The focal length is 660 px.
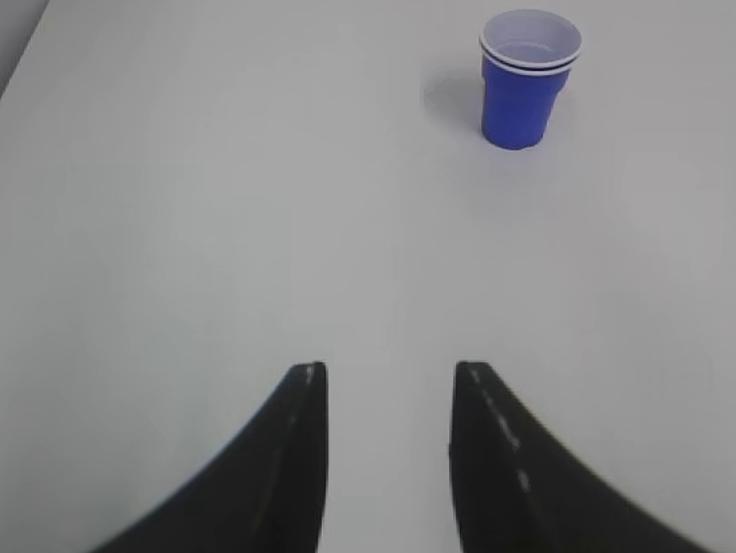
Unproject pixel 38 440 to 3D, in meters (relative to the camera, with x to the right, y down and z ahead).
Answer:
(-0.181, 0.090, 0.374)

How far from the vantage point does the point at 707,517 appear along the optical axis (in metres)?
0.345

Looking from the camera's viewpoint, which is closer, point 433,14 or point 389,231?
point 389,231

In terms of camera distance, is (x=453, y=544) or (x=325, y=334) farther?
(x=325, y=334)

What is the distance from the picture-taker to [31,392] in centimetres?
39.2

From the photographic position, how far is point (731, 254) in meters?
0.450

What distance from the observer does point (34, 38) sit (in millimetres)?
610

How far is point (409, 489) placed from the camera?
35.7 centimetres

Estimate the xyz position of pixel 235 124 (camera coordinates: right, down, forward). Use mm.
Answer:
(-109, -125, 538)

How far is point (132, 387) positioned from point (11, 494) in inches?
3.06

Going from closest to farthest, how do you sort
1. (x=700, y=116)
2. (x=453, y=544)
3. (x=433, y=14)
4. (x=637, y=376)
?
(x=453, y=544)
(x=637, y=376)
(x=700, y=116)
(x=433, y=14)

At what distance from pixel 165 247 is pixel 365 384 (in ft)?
0.572

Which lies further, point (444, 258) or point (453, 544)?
point (444, 258)

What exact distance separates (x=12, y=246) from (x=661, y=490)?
0.432 metres

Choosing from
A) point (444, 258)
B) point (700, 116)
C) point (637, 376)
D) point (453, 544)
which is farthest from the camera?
point (700, 116)

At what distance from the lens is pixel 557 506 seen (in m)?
0.075

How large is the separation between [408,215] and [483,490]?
0.389m

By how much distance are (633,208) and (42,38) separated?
1.776 ft

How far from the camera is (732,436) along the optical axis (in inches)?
14.61

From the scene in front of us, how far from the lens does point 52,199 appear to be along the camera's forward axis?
0.486 m

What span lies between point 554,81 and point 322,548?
337 millimetres

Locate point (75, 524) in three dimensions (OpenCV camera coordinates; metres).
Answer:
(-0.148, 0.125, 0.348)

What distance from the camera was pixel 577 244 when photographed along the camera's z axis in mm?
457
